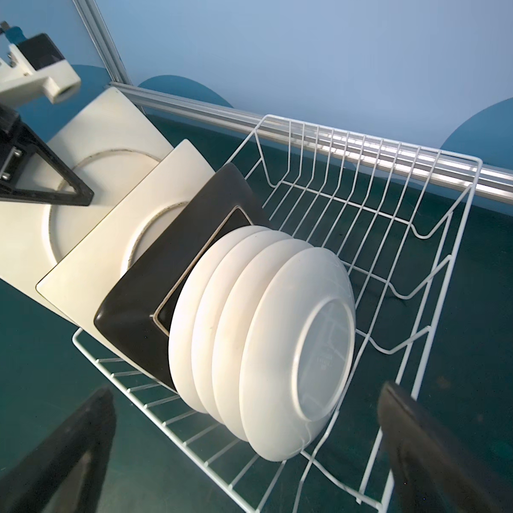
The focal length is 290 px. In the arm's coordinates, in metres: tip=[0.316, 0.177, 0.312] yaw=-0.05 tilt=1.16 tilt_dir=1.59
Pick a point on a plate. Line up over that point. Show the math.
Plate: pixel (6, 230)
Where the gripper would land: (276, 452)
Error right in the image ≈ -0.215 m
Error up in the image ≈ 0.143 m
Image right, in the arm's axes = (cos(yaw), sin(yaw)) = (cos(-0.05), sin(-0.05)) = (0.999, -0.050)
Image up, in the arm's axes = (-sin(yaw), cos(yaw)) = (0.050, 0.999)
Move = error right * image right + error up * image up = -0.215 * (0.999, -0.050) + 0.143 * (0.050, 0.999) = (-0.208, 0.154) m
Target = tip + move = (0.316, 0.177) + (-0.208, 0.154) = (0.108, 0.331) m
Length of the move = sqrt((-0.208)^2 + 0.154^2) = 0.259 m
Already lined up (within 0.02 m)? 0.259 >= 0.02, so no
